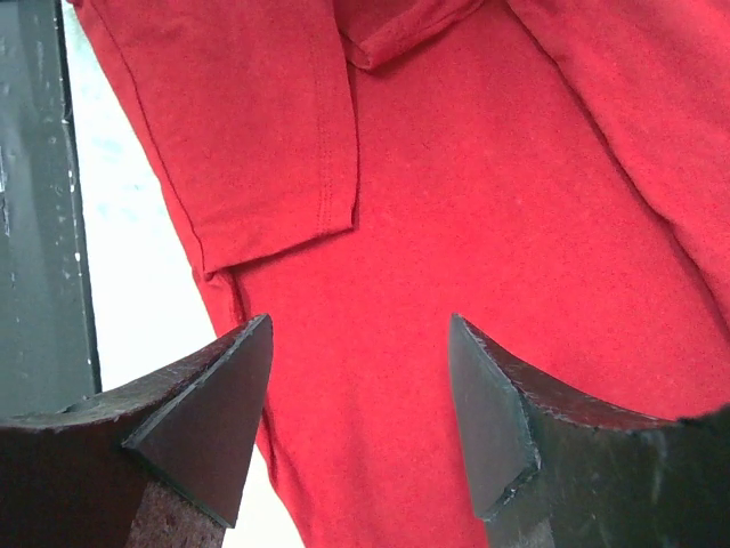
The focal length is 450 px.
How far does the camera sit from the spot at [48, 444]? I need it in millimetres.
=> 49 mm
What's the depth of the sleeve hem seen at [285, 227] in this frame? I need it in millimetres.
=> 288 mm
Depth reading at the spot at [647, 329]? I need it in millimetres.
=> 233 mm
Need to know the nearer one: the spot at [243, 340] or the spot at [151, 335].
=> The spot at [243, 340]
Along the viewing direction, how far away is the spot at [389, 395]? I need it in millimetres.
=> 270 mm
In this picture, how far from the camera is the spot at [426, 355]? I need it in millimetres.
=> 266 mm
